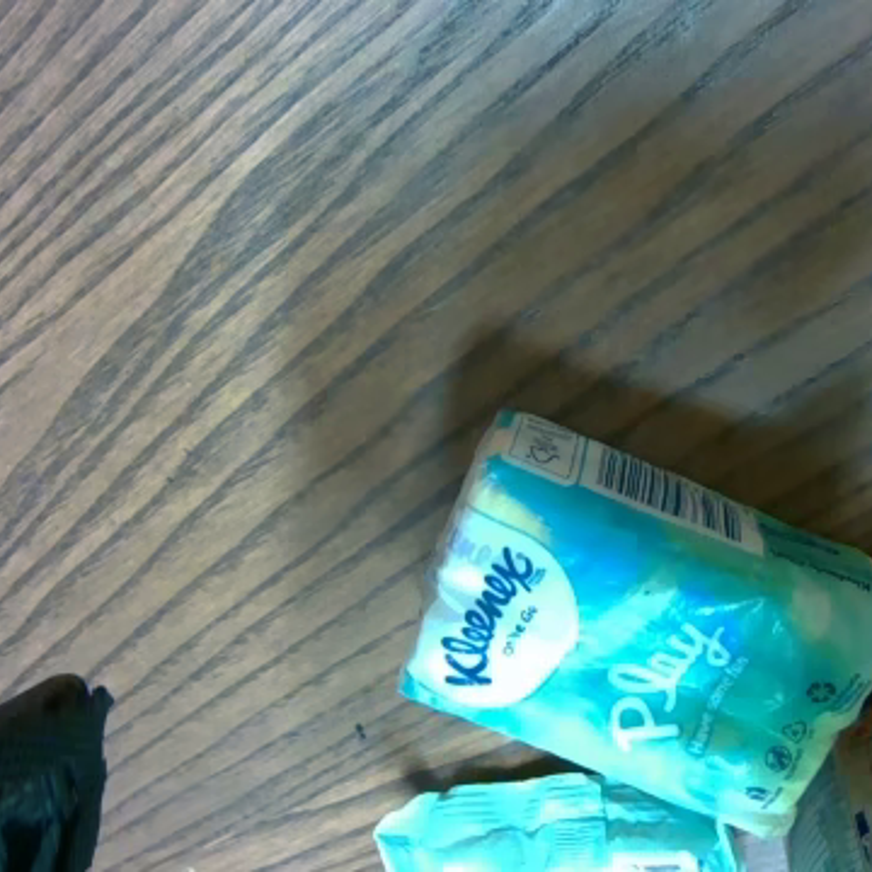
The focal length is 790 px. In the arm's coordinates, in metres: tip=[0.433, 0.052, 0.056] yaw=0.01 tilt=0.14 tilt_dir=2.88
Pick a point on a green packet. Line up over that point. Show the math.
Green packet: at (560, 822)
Going straight down, the gripper lands at: (537, 592)
Gap right in the image ≈ 0.003 m
Gap up in the image ≈ -0.085 m
Image right, in the arm's axes = (cos(yaw), sin(yaw)) = (cos(0.01), sin(0.01)) = (1.000, 0.010)
Image up, in the arm's axes = (-sin(yaw), cos(yaw)) = (-0.010, 1.000)
Move = gap right × image right + gap up × image up = 0.003 × (1.000, 0.010) + (-0.085) × (-0.010, 1.000) = (0.004, -0.085) m
New position = tip + move = (0.433, 0.052) + (0.004, -0.085) = (0.437, -0.033) m
Distance to move = √(0.004² + (-0.085)²) = 0.085 m
Lined up to begin with (within 0.02 m)? 0.085 ≥ 0.02, so no
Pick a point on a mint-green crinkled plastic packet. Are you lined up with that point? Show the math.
Mint-green crinkled plastic packet: at (657, 633)
Going straight down, the gripper lands at: (537, 592)
Gap right in the image ≈ 0.019 m
Gap up in the image ≈ -0.005 m
Image right, in the arm's axes = (cos(yaw), sin(yaw)) = (cos(0.01), sin(0.01)) = (1.000, 0.010)
Image up, in the arm's axes = (-sin(yaw), cos(yaw)) = (-0.010, 1.000)
Move = gap right × image right + gap up × image up = 0.019 × (1.000, 0.010) + (-0.005) × (-0.010, 1.000) = (0.019, -0.005) m
New position = tip + move = (0.433, 0.052) + (0.019, -0.005) = (0.452, 0.047) m
Distance to move = √(0.019² + (-0.005)²) = 0.01965 m
Lined up (within 0.02 m)? 0.01965 < 0.02, so yes
